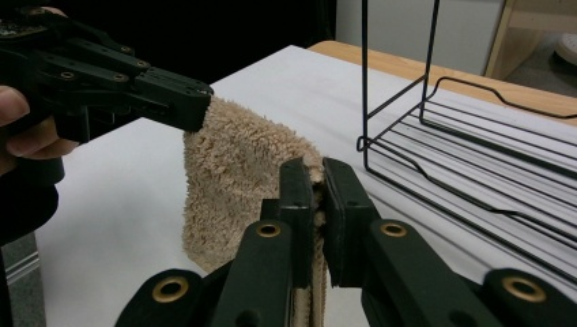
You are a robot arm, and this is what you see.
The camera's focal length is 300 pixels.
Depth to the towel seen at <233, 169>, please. 6.7 inches
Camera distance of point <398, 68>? 20.0 inches
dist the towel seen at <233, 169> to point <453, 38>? 59.5 inches
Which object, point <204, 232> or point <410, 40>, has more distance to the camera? Point <410, 40>
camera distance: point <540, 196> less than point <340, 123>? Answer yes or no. Yes
